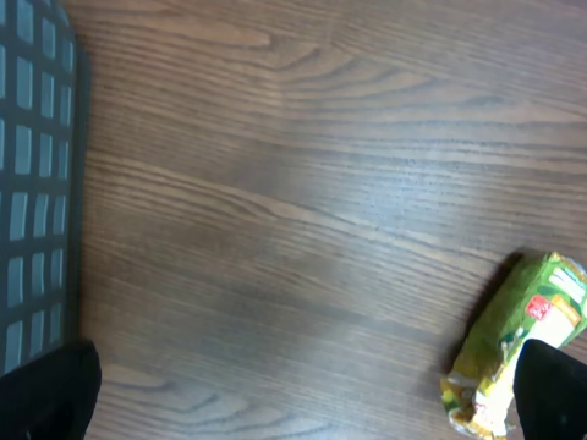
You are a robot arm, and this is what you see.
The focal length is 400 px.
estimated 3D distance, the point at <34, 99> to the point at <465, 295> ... 322mm.
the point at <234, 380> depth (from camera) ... 316mm.
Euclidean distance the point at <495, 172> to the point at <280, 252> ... 179mm.
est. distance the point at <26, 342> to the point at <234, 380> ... 148mm.
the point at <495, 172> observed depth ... 305mm.
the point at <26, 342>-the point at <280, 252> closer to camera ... The point at <26, 342>.
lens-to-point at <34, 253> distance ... 243mm.
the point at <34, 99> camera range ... 232mm.
